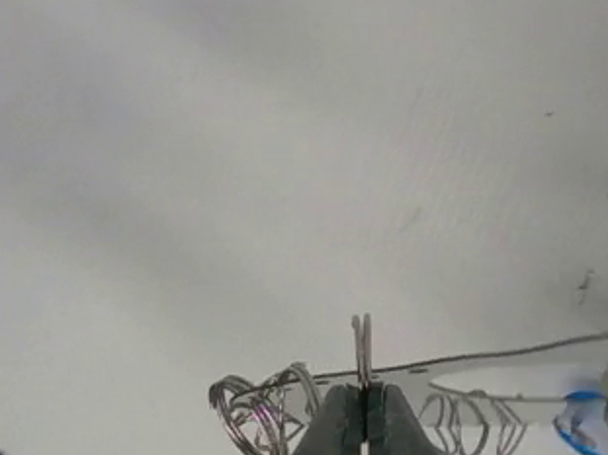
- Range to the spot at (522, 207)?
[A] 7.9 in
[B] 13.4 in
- [B] 13.4 in
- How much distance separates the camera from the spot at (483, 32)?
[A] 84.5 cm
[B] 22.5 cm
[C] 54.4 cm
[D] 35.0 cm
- [D] 35.0 cm
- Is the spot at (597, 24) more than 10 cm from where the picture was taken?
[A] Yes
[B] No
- [A] Yes
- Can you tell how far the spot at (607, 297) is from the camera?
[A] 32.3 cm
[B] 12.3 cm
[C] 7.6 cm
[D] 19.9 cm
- [A] 32.3 cm
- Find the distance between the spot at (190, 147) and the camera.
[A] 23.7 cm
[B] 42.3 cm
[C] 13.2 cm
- [B] 42.3 cm
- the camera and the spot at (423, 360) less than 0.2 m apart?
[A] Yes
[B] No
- [B] No
